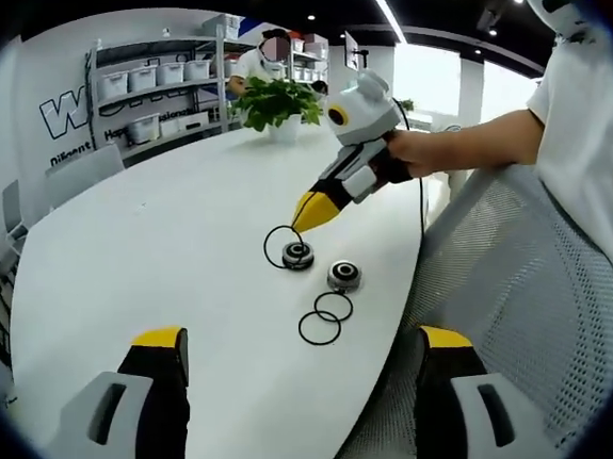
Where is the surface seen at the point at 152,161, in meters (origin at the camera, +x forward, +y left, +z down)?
(0.839, 0.717, -0.316)

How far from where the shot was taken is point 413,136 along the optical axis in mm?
227

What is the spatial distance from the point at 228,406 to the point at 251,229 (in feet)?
0.91

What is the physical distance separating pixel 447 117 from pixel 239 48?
4.75 m

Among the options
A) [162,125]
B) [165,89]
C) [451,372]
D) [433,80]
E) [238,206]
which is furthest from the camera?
[433,80]

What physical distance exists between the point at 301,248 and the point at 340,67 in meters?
6.08

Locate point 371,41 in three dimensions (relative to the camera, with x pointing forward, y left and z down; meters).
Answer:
(4.024, -1.608, -4.766)

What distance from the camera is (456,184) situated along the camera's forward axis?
88.5 centimetres

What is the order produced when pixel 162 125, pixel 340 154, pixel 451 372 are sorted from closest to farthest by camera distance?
1. pixel 451 372
2. pixel 340 154
3. pixel 162 125

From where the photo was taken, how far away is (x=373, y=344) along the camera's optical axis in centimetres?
20.1

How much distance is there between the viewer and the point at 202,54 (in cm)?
210.0

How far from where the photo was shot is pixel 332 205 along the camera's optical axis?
0.22 meters

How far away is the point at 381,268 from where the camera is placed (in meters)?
0.29

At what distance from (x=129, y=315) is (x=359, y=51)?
2431 mm

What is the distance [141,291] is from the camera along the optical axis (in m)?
0.24

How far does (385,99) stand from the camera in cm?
20.4

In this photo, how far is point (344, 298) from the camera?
254mm

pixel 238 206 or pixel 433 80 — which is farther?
pixel 433 80

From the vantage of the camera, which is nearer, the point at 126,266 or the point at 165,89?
the point at 126,266

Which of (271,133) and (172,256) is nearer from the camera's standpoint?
(172,256)

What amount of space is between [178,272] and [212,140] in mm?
1031

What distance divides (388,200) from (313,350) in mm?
361

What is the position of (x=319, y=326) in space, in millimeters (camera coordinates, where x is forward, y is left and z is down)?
(223, -13, 103)
